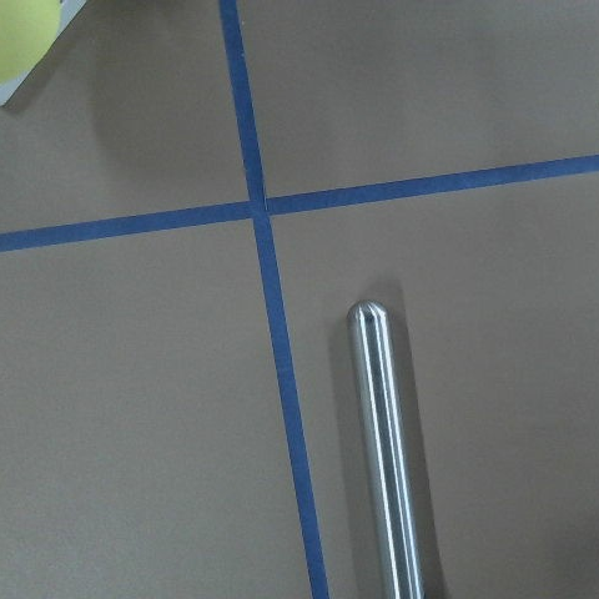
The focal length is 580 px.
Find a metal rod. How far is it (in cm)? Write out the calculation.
Position in the image: (368, 323)
Endpoints: (367, 453), (404, 448)
Apparent size = sqrt((404 - 367)^2 + (453 - 448)^2) = 37 px
Physical size ≈ 2.2 cm
Distance = focal length * physical size / apparent size = 580 * 2.2 / 37 = 34.5 cm
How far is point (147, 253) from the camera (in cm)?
32.1
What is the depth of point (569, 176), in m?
0.341
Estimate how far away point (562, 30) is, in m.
0.335
